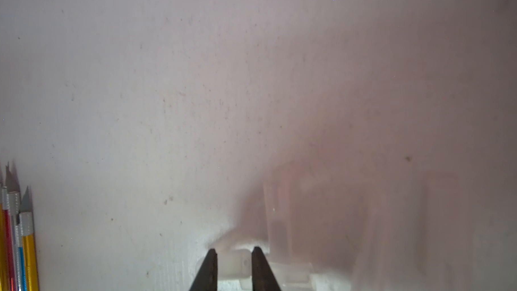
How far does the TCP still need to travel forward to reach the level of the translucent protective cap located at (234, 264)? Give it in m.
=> 0.014 m more.
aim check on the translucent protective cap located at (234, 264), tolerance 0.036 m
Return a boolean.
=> True
